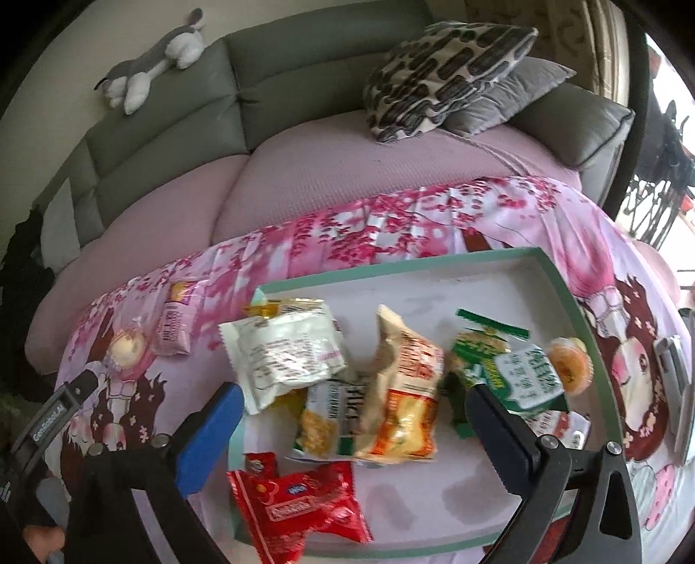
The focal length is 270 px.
### From the camera, how far is the point at 553,287? Give it in millimetres. Tell me briefly.
I'd say 205 millimeters.

### Find the depth of the point at 203,294. Give it in millimetres. Tell me briefly.
307 millimeters or so.

### Estimate the distance between the camera and the point at 144,198. Give it in millimetres. Tell me briefly.
708 millimeters or so.

### Is the point at 488,181 set back farther from the camera than the point at 282,451? Yes or no?
yes

### What distance separates the point at 493,269 from the camera? Give it in millimetres. Tell me briefly.
Approximately 241 millimeters.

